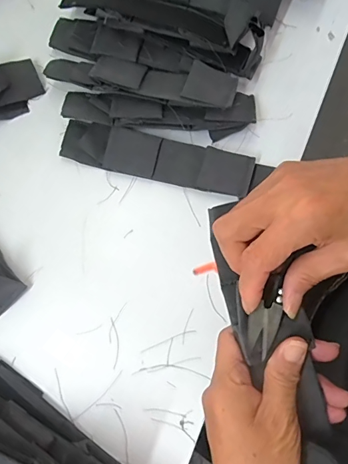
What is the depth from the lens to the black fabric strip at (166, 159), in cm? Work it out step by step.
Edges: (63, 137), (262, 180)
Actual size parallel to the image plane ≈ 20.9 cm
Apparent size = √((262 − 63)² + (180 − 137)²) = 204 px
Focal length ≈ 410 px
Depth = focal length × actual size ÷ apparent size = 410 × 20.9 ÷ 204 = 42.0 cm
